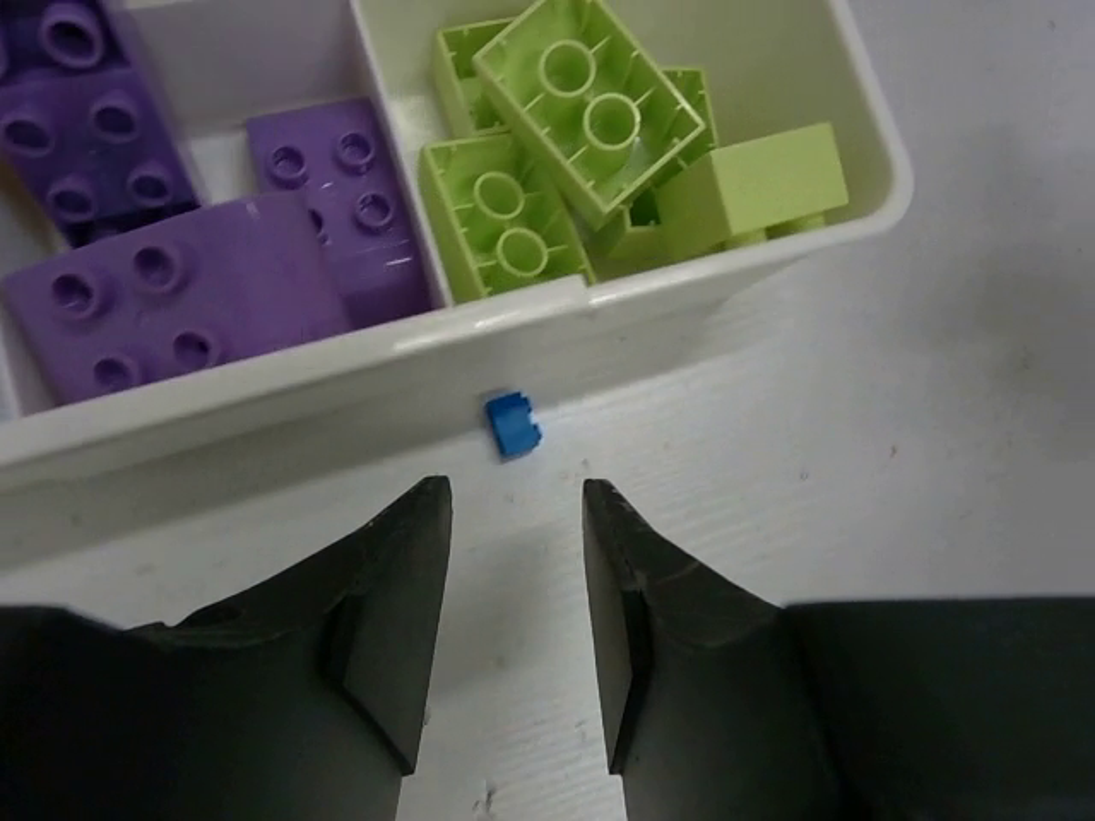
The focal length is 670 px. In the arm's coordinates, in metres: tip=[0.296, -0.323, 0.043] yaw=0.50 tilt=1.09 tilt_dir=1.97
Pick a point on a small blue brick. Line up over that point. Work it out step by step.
Small blue brick: pixel (515, 431)
Spot straight below the gripper: (505, 503)
Error right in the image ≈ 0.002 m
Error up in the image ≈ 0.018 m
Image right, in the arm's axes = (cos(yaw), sin(yaw)) = (cos(0.50), sin(0.50)) = (0.878, 0.479)
Image up, in the arm's axes = (-sin(yaw), cos(yaw)) = (-0.479, 0.878)
Move = error right * image right + error up * image up = 0.002 * (0.878, 0.479) + 0.018 * (-0.479, 0.878) = (-0.007, 0.017) m
Target = tip + move = (0.296, -0.323) + (-0.007, 0.017) = (0.289, -0.306) m
Distance to move = sqrt((-0.007)^2 + 0.017^2) = 0.018 m
Already lined up (within 0.02 m)? 0.018 < 0.02, so yes
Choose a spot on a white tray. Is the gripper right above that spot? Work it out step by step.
White tray: pixel (784, 60)
Spot straight below the gripper: (505, 503)
Error right in the image ≈ 0.064 m
Error up in the image ≈ 0.110 m
Image right, in the arm's axes = (cos(yaw), sin(yaw)) = (cos(0.50), sin(0.50)) = (0.878, 0.479)
Image up, in the arm's axes = (-sin(yaw), cos(yaw)) = (-0.479, 0.878)
Move = error right * image right + error up * image up = 0.064 * (0.878, 0.479) + 0.110 * (-0.479, 0.878) = (0.004, 0.127) m
Target = tip + move = (0.296, -0.323) + (0.004, 0.127) = (0.300, -0.196) m
Distance to move = sqrt(0.004^2 + 0.127^2) = 0.127 m
Lined up (within 0.02 m)? 0.127 >= 0.02, so no
